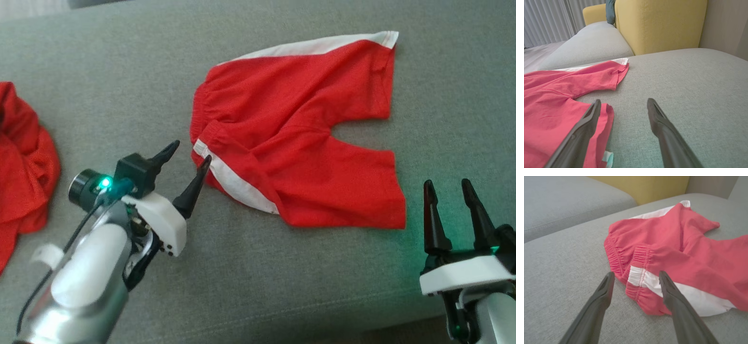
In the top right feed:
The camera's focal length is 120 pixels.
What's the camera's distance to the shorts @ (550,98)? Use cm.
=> The depth is 19 cm.
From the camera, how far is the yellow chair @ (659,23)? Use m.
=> Looks like 0.52 m.
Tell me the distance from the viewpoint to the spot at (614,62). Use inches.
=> The camera is 12 in from the spot at (614,62).
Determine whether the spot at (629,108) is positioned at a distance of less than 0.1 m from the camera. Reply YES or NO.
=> NO.
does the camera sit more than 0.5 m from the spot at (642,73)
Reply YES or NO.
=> NO.
